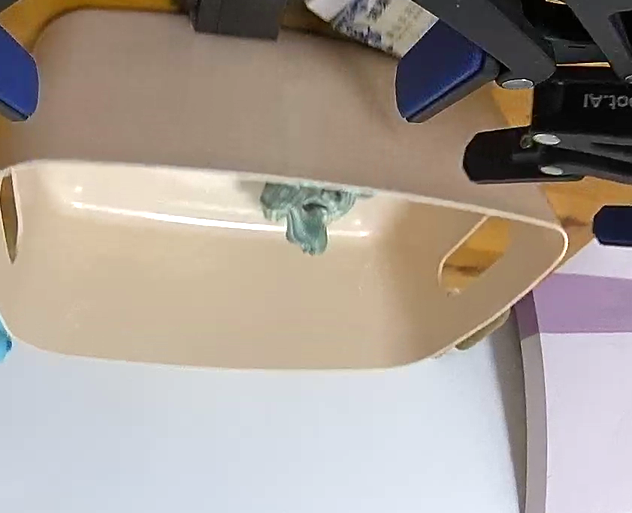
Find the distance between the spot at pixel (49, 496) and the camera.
Around 20.3 inches
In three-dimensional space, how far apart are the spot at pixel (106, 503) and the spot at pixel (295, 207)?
Around 16.2 inches
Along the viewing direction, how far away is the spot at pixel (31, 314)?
Around 12.6 inches
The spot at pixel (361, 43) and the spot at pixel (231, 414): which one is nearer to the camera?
The spot at pixel (361, 43)
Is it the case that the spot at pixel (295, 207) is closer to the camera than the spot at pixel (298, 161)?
No
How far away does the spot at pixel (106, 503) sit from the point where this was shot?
Around 21.1 inches
